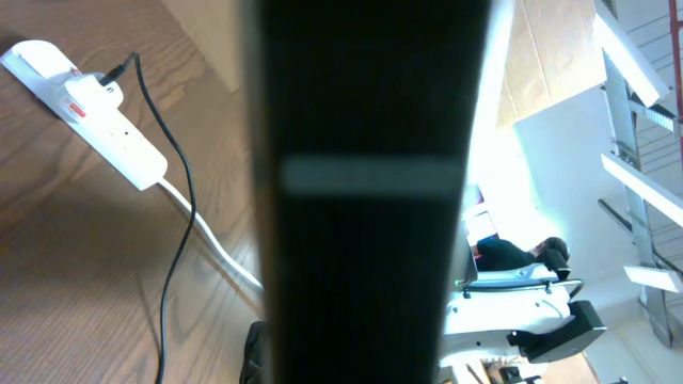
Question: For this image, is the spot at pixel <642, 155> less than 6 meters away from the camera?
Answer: yes

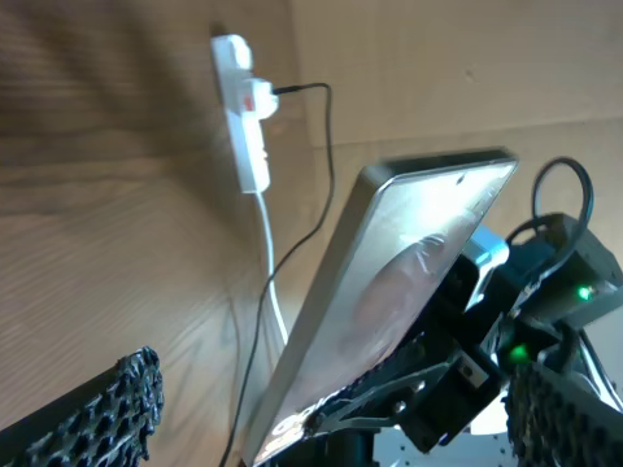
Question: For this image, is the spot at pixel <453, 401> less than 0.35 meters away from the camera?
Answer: yes

